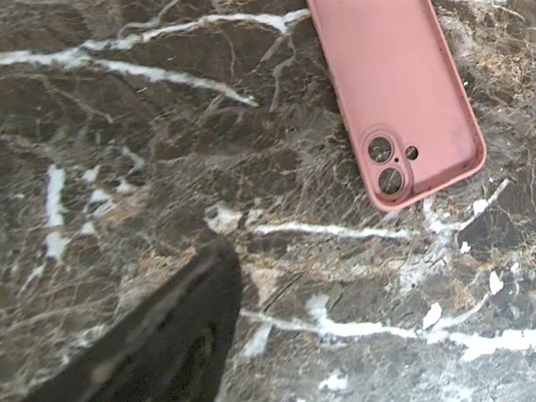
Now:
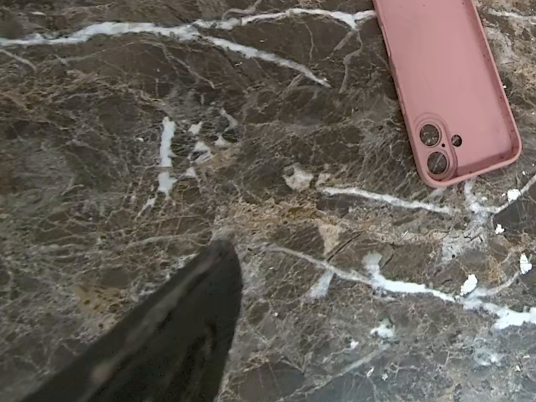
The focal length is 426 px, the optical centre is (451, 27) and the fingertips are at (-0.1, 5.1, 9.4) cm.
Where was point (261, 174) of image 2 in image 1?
[176, 220]
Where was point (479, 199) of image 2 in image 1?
[441, 216]
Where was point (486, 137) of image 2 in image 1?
[446, 144]
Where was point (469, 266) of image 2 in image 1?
[432, 294]
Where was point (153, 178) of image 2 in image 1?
[40, 242]
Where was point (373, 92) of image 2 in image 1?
[311, 106]
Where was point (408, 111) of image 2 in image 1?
[353, 125]
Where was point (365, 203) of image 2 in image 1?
[306, 238]
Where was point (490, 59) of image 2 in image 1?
[447, 53]
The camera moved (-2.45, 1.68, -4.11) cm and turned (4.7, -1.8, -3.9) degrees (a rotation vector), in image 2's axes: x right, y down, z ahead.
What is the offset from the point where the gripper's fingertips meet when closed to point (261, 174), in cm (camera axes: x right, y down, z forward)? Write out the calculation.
In image 1: (176, 220)
Lens distortion: small
Without the rotation = (176, 220) rotated by (-4.7, 1.8, 3.9) degrees = (170, 240)
Parallax in x = 170 - 261 = -91 px
Pixels from centre = 170 - 451 = -281 px
Depth = (focal length * move right - pixels from centre * move ahead) / parallax = (426 * (-2.45) - (-281) * (-4.11)) / (-91) = (-1043.7 - 1154.91) / (-91) = -2198.61 / (-91) = 24.2 cm
Right of the camera ≈ -10.8 cm
Down from the camera ≈ 7.8 cm
Offset = (right, down, depth) - fingertips = (-10.8, 7.8, 24.2) - (-0.1, 5.1, 9.4) = (-10.7, 2.7, 14.8) cm
Between the fingers? no
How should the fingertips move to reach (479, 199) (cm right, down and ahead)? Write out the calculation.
In image 1: (441, 216)
Lens distortion: small
Without the rotation = (441, 216) rotated by (-4.7, 1.8, 3.9) degrees = (440, 259)
Parallax in y = 259 - 199 = 60 px
Pixels from centre = 259 - 27 = 232 px
Depth = (focal length * move down - pixels from centre * move ahead) / parallax = (426 * 1.68 - 232 * (-4.11)) / 60 = (715.68 - (-953.52)) / 60 = 1669.2 / 60 = 27.8 cm
Right of the camera ≈ 1.8 cm
Down from the camera ≈ 10.5 cm
Offset = (right, down, depth) - fingertips = (1.8, 10.5, 27.8) - (-0.1, 5.1, 9.4) = (1.9, 5.4, 18.4) cm
Between the fingers? no
